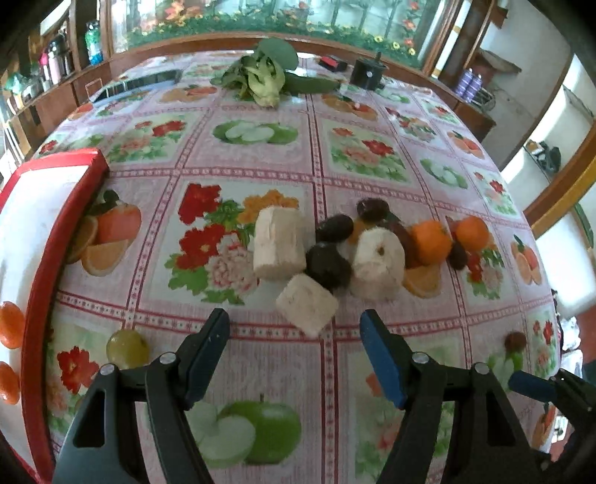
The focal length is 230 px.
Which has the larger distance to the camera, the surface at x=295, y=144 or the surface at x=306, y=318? As for the surface at x=295, y=144 and the surface at x=306, y=318, the farther away is the surface at x=295, y=144.
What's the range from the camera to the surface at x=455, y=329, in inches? The estimated depth of the surface at x=455, y=329 from the camera is 5 inches.
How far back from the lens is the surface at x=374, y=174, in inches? Relative to the camera, the surface at x=374, y=174 sits at a depth of 8 inches.
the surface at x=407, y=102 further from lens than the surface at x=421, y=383 yes
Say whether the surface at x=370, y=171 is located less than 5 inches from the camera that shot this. no
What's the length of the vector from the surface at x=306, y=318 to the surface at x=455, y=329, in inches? The actual distance between the surface at x=306, y=318 and the surface at x=455, y=329 is close to 5 inches.
